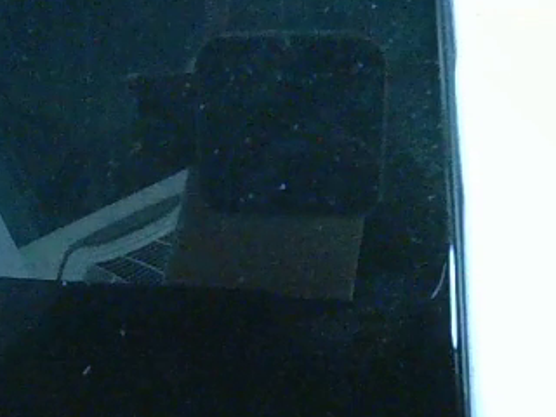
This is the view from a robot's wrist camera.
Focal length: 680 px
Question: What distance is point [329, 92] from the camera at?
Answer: About 0.089 m.

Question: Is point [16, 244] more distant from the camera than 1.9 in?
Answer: yes

